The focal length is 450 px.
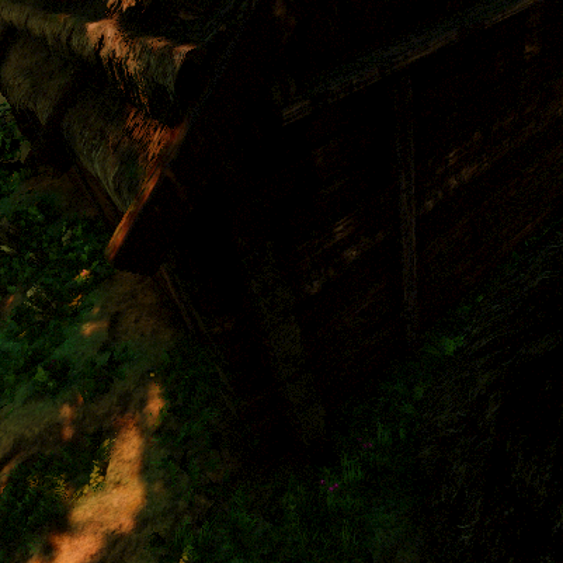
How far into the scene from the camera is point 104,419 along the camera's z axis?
6074mm

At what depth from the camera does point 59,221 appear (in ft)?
34.6

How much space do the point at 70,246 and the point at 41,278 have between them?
2.67ft

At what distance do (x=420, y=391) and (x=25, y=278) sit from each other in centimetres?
809

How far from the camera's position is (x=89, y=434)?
584 centimetres

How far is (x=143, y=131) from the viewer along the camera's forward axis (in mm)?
2974

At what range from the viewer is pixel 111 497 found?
17.1 ft

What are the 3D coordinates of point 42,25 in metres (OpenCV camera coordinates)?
(-2.62, -2.82, 4.74)

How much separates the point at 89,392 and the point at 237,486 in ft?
8.24

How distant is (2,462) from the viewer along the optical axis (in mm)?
6039

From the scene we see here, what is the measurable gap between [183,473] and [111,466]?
869 mm

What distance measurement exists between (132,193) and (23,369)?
18.8 feet

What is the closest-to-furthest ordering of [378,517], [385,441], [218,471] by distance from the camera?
1. [378,517]
2. [385,441]
3. [218,471]

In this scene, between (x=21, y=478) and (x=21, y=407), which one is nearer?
(x=21, y=478)

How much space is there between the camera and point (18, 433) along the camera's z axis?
625cm

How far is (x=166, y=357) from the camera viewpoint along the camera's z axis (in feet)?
21.3

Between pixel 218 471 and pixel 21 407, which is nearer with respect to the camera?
pixel 218 471

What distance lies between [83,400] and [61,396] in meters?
0.37

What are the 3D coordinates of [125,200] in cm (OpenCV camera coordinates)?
(-104, -57, 304)

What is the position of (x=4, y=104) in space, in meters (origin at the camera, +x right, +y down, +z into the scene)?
(-11.13, -7.25, 17.98)

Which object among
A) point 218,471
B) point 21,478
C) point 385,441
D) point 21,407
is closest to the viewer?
point 385,441

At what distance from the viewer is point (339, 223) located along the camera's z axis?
388 centimetres
